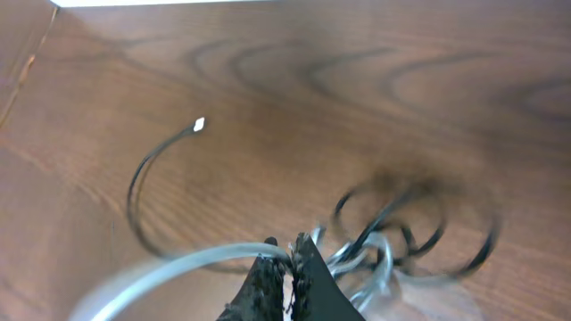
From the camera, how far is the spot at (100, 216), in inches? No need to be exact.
17 inches
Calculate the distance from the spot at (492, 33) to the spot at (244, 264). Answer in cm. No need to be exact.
33 centimetres
